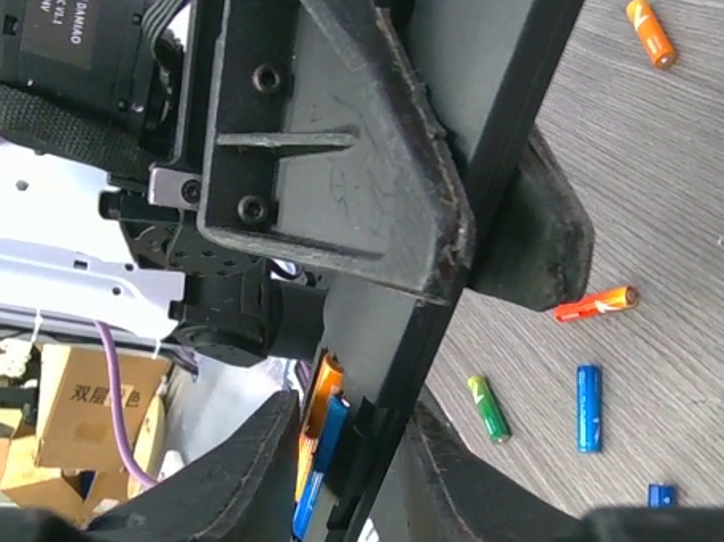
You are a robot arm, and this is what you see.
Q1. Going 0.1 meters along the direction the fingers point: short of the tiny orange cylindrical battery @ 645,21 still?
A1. Yep.

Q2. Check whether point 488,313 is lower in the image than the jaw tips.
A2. Nope.

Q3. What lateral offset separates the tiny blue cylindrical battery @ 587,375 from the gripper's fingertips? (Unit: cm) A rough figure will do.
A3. 11 centimeters to the right.

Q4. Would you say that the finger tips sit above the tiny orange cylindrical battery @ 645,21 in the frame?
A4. Nope.

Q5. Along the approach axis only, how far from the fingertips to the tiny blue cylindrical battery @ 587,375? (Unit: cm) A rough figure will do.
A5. 10 centimeters.

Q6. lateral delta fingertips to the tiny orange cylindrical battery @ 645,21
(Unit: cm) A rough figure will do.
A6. 14 centimeters to the right.

